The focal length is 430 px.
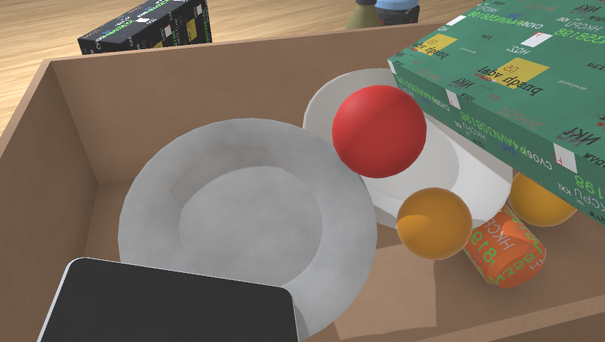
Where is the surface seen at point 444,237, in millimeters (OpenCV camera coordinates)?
(109, 51, 327)

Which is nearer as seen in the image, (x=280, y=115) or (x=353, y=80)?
(x=353, y=80)

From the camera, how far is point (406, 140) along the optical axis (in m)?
0.349

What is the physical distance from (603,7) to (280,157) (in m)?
0.307

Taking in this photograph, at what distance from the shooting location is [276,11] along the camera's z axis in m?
1.093

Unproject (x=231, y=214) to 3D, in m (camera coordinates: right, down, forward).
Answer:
(-0.062, 0.039, 0.376)

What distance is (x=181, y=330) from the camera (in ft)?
0.892

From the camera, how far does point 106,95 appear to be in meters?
0.484

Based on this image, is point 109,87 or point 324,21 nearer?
point 109,87

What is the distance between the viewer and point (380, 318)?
395mm

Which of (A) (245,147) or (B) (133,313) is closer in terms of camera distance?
(B) (133,313)

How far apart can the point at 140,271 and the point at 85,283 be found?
3.4cm

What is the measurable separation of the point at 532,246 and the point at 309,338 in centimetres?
21.6

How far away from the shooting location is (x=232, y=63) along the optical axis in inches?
19.58

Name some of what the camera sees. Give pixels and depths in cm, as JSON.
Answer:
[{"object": "plate", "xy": [255, 214], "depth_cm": 37.9}]

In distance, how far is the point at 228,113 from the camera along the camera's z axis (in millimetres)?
536

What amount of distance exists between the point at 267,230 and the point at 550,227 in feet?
1.088

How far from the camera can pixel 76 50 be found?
35.55 inches
